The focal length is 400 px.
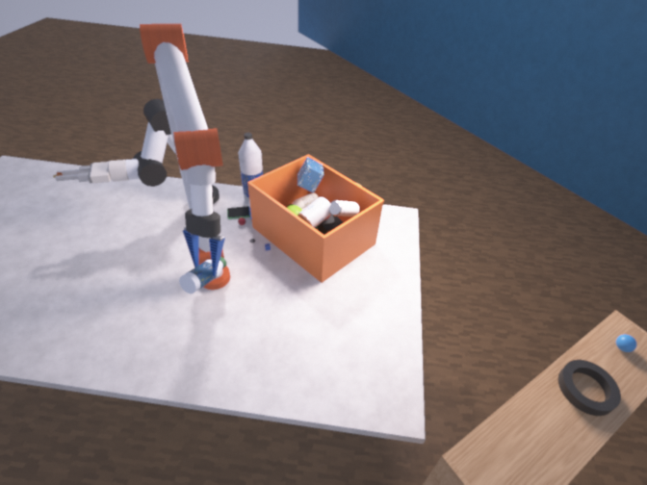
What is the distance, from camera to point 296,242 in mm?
1430

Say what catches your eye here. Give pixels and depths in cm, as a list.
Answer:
- bottle [200,276]: 95.6 cm
- box [310,174]: 148.7 cm
- can [316,212]: 139.7 cm

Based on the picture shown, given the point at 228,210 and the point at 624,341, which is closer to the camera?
the point at 624,341

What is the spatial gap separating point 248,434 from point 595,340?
146.6 centimetres

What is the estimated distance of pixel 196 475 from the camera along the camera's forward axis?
169.4 cm

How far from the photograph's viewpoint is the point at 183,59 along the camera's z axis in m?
0.91

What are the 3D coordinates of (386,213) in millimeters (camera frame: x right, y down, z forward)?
(274, -128, 1737)

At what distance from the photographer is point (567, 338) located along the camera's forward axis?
224.3 cm

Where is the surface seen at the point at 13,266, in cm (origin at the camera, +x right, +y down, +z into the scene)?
(-106.9, 8.2, 144.2)

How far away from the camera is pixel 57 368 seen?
117.3cm

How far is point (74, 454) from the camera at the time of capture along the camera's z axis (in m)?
1.74

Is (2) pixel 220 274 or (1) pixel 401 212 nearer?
(2) pixel 220 274

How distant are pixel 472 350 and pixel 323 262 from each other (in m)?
1.25

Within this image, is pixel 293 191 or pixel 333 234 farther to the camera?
pixel 293 191

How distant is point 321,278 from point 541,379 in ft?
2.51

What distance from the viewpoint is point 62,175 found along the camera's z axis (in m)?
1.39

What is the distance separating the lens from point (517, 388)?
6.606 feet

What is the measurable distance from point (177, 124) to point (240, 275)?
0.69 meters
